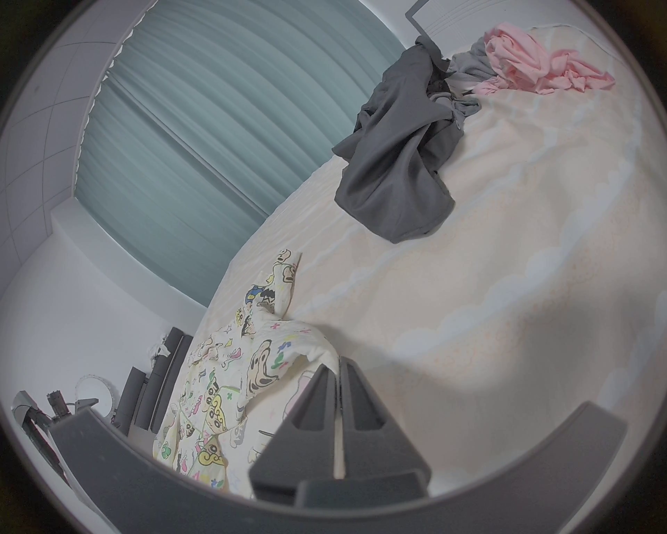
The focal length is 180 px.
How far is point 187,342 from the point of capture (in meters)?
1.687

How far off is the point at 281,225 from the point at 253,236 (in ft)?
1.899

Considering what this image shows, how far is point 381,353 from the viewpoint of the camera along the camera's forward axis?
0.326 feet

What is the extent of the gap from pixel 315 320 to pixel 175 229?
204.9cm

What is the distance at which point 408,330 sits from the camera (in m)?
0.097

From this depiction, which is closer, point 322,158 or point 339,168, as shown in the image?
point 339,168

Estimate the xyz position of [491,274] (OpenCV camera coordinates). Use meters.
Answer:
(0.087, 0.004, 0.078)

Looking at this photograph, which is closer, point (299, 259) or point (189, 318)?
point (299, 259)

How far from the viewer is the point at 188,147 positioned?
0.996 m

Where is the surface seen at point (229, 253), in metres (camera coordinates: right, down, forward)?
(-1.045, -0.131, 1.653)

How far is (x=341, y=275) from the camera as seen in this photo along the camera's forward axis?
0.178 meters

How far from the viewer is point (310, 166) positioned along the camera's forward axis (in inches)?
48.54

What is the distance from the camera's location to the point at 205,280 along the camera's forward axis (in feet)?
6.100

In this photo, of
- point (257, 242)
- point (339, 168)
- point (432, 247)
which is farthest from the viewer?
point (257, 242)

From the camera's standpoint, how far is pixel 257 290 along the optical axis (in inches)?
12.41

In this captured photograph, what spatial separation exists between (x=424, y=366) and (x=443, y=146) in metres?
0.223

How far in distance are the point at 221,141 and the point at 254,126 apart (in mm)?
285

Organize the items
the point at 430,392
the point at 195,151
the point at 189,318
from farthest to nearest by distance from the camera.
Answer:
1. the point at 189,318
2. the point at 195,151
3. the point at 430,392

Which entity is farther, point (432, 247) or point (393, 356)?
point (432, 247)

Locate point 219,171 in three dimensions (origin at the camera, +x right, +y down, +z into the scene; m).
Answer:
(-0.895, -0.750, 1.163)

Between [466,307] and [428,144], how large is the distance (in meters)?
0.181

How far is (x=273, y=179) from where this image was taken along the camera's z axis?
1.263 metres

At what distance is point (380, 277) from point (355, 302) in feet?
0.091
